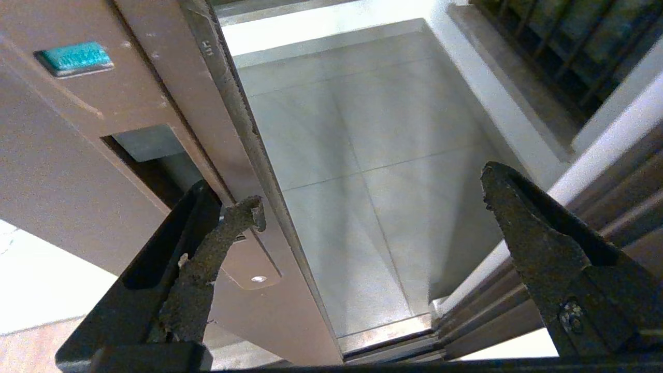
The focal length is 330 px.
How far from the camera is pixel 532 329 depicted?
0.56 m

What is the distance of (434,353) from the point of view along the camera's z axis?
104.3 cm

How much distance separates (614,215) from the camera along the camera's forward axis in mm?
340

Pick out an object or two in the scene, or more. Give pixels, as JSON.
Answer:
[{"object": "barred window", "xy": [564, 46]}, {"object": "small teal label", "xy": [75, 57]}]

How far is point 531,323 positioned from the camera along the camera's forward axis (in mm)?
562
